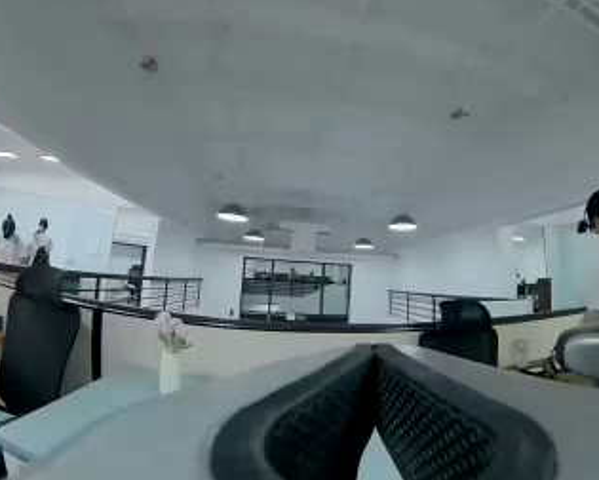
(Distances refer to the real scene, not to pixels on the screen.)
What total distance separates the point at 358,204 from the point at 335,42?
15.569 feet

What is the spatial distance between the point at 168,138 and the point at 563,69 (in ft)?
18.74

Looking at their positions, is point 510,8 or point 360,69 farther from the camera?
point 360,69

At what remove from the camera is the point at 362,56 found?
2.67m

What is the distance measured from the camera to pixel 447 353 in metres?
1.22

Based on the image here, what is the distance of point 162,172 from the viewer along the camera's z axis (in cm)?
484.3

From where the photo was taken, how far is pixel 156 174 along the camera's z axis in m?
4.73

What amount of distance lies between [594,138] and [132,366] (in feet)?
14.36

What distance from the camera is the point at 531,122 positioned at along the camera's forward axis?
112.80 inches

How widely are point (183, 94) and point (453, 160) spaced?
454.0 cm

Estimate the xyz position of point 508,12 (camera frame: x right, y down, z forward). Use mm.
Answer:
(1796, -2061, 1631)

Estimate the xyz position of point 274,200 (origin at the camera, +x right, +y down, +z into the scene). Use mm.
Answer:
(-653, -996, 7445)

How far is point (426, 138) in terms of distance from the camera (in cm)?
399.7

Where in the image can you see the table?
(77,421)

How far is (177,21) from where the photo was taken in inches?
96.91

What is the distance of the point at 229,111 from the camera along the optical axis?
402.9cm

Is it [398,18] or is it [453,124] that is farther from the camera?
[453,124]

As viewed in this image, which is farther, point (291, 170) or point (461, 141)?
point (291, 170)
